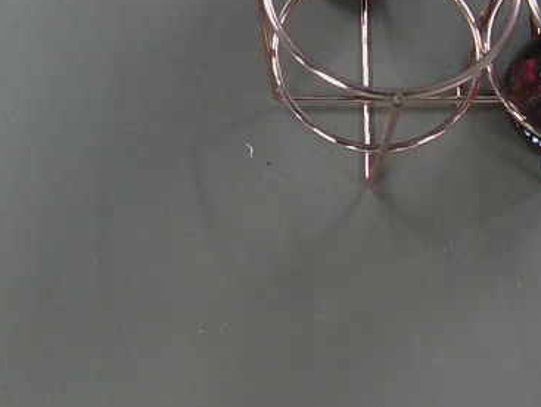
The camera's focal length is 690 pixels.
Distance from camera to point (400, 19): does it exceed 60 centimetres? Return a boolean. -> False
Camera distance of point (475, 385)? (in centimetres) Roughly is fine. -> Roughly 30 centimetres
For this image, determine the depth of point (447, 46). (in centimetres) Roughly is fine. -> Roughly 34 centimetres
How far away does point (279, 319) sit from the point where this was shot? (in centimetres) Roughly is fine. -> Roughly 32 centimetres
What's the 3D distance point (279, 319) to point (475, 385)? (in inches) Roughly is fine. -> Roughly 4 inches
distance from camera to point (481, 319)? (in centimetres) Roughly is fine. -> Roughly 31 centimetres
